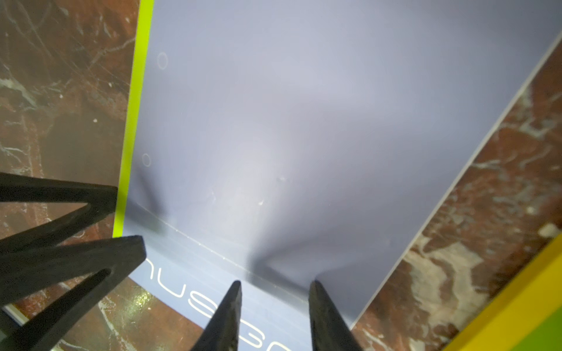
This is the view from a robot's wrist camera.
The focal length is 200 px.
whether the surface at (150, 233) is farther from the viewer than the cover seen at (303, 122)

yes

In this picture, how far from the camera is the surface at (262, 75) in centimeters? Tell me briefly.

Depth: 8.2 centimetres.

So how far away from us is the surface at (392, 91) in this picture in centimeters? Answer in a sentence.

The surface at (392, 91) sits about 7.2 centimetres away.

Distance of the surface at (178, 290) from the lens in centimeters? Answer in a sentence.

The depth is 12.7 centimetres.

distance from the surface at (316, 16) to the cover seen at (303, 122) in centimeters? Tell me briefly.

Close to 3.5 centimetres.

